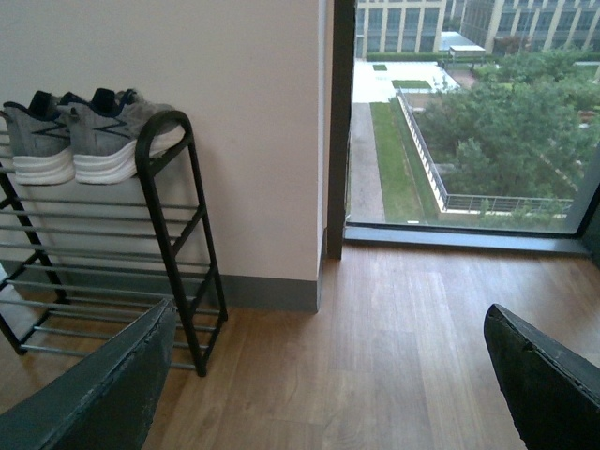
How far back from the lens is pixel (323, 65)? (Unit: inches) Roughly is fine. About 29 inches
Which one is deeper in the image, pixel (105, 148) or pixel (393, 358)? Pixel (393, 358)
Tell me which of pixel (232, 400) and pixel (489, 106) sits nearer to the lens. Pixel (232, 400)
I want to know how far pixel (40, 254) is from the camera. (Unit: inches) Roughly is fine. About 37 inches
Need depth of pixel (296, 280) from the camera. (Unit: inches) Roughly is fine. About 37 inches
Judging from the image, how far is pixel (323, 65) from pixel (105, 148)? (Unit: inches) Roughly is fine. About 17 inches
